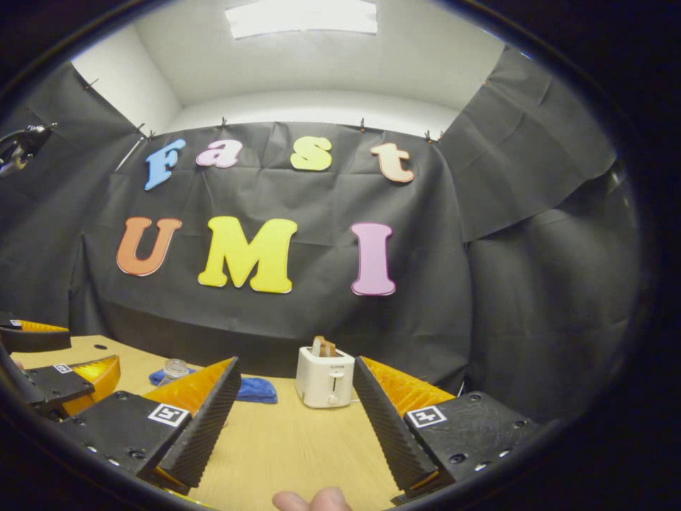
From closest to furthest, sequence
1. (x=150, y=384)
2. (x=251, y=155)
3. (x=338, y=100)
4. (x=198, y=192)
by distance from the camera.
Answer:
(x=150, y=384), (x=198, y=192), (x=251, y=155), (x=338, y=100)

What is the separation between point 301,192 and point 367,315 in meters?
0.629

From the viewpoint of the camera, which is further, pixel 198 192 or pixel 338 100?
pixel 338 100

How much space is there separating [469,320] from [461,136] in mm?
1055

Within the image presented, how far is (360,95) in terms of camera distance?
87.08 inches

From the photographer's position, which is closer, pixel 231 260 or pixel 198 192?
pixel 231 260

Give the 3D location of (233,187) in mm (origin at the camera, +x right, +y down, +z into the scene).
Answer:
(-468, -358, 899)

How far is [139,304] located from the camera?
608 mm

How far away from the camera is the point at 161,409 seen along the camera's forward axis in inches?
1.82

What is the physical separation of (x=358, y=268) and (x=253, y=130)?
3.657ft

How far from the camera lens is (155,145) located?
0.989 m

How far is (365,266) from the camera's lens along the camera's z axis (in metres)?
0.804

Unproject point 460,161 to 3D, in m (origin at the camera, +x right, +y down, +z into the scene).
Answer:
(0.648, -0.542, 0.963)

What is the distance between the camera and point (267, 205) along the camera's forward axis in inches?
34.91

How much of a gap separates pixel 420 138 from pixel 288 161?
2.890ft

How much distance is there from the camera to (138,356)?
48.2 centimetres

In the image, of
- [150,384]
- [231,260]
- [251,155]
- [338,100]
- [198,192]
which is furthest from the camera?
[338,100]

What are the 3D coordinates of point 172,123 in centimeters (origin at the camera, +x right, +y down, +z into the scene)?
(-210.3, -206.6, 188.1)

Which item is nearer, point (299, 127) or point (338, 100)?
point (299, 127)

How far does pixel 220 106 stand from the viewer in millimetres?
2038

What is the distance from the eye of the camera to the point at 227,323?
2.194ft

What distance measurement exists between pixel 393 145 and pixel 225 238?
1.075 m

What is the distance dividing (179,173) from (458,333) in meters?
1.535
